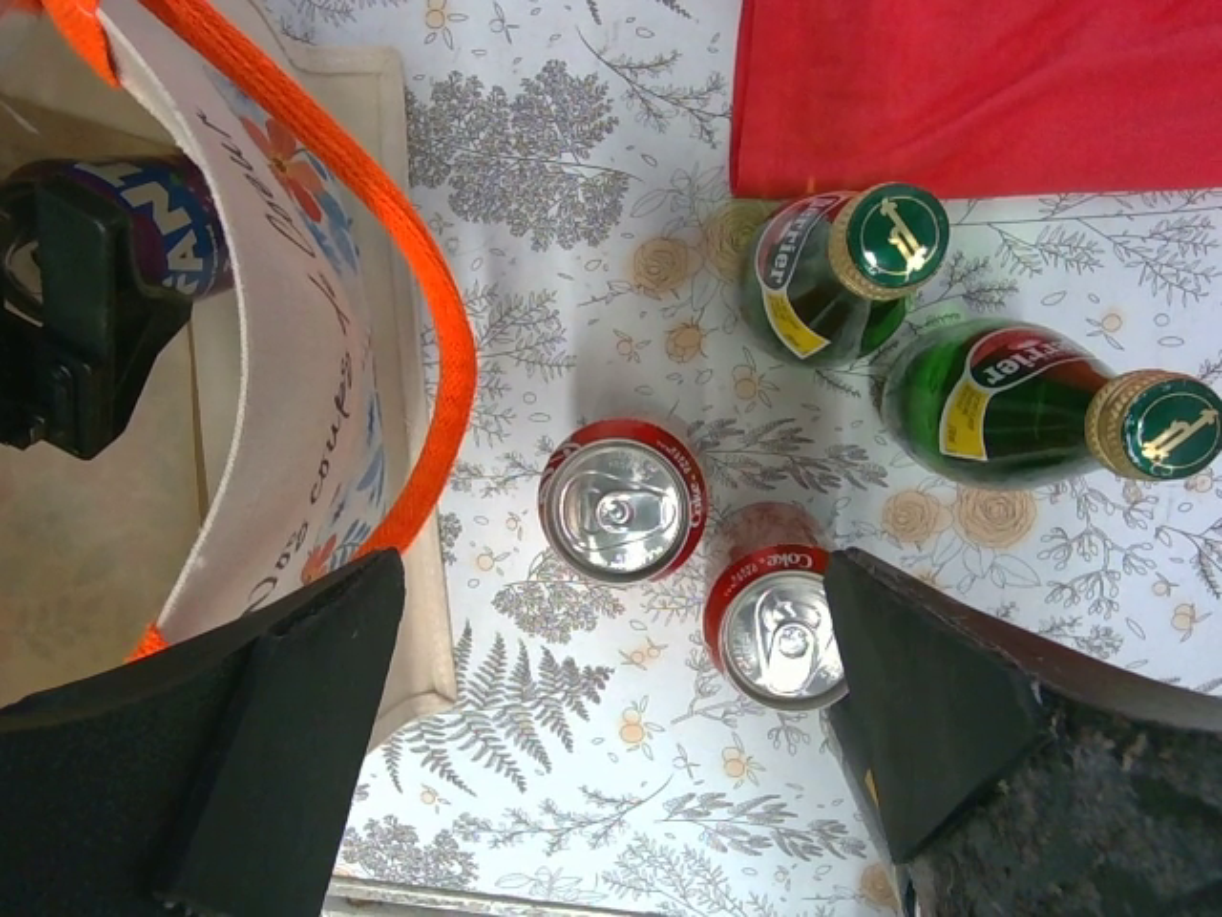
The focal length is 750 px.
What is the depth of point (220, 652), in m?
0.092
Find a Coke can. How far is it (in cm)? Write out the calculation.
Position in the image: (621, 488)
Edge pixels: (539, 501), (707, 501)
Size in the image = 707 − 539 = 168 px
Actual size ≈ 6.2 cm
Distance = focal length × actual size / size in the image = 750 × 6.2 / 168 = 27.7 cm
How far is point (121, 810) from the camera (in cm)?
6.7
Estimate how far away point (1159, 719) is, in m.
0.065
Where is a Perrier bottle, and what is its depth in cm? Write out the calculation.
Position in the image: (995, 402)
Edge pixels: (1052, 331), (1052, 480)
Size in the image = 480 − 331 = 149 px
Actual size ≈ 5.0 cm
Distance = focal length × actual size / size in the image = 750 × 5.0 / 149 = 25.2 cm
